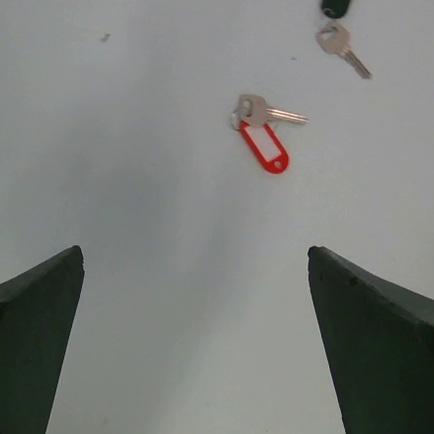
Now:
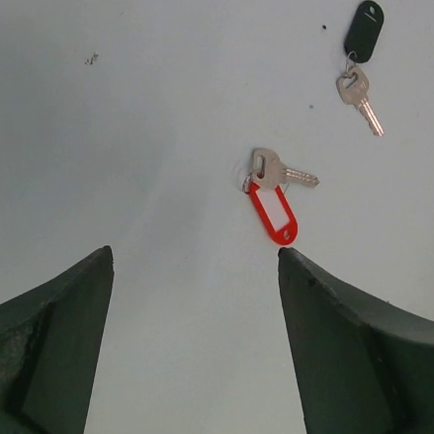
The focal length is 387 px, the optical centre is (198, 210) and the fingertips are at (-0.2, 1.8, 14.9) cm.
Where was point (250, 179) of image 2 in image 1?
[239, 119]
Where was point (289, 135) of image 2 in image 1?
[274, 83]
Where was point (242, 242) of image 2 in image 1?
[236, 172]
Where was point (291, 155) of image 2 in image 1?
[277, 99]
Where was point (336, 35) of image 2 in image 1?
out of view
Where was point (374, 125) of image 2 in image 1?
[360, 69]
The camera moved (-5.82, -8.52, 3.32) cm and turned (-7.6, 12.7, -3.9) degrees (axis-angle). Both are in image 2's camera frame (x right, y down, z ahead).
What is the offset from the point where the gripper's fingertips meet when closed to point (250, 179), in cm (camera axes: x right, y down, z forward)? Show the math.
Match in image 1: (239, 119)
Lens distortion: small
Without the rotation = (239, 119) rotated by (7.6, -12.7, 3.9) degrees = (161, 63)
Disparity in y = 63 − 179 = -116 px
Pixels from centre = 63 − 210 = -147 px
Depth = (focal length × move down − pixels from centre × move ahead) / disparity = (387 × (-8.52) − (-147) × 3.32) / (-116) = (-3297.24 − (-488.04)) / (-116) = -2809.2 / (-116) = 24.2 cm
Right of the camera = (x − centre x) × depth / focal length = (250 − 198) × 24.2 / 387 = 3.3 cm
Down from the camera = (y − centre y) × depth / focal length = (179 − 210) × 24.2 / 387 = -1.9 cm
From the fingertips = (right, down, depth) − fingertips = (3.3, -1.9, 24.2) − (-0.2, 1.8, 14.9) = (3.5, -3.7, 9.3) cm
If I closed now, would that point be between the fingertips? no
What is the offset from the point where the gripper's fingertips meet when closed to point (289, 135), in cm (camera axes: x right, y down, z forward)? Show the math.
Match in image 1: (274, 83)
Lens distortion: small
Without the rotation = (274, 83) rotated by (7.6, -12.7, 3.9) degrees = (199, 29)
Disparity in y = 29 − 135 = -106 px
Pixels from centre = 29 − 210 = -181 px
Depth = (focal length × move down − pixels from centre × move ahead) / disparity = (387 × (-8.52) − (-181) × 3.32) / (-106) = (-3297.24 − (-600.92)) / (-106) = -2696.32 / (-106) = 25.4 cm
Right of the camera = (x − centre x) × depth / focal length = (289 − 198) × 25.4 / 387 = 6.0 cm
Down from the camera = (y − centre y) × depth / focal length = (135 − 210) × 25.4 / 387 = -4.9 cm
From the fingertips = (right, down, depth) − fingertips = (6.0, -4.9, 25.4) − (-0.2, 1.8, 14.9) = (6.2, -6.7, 10.5) cm
If I closed now, would that point be between the fingertips? no
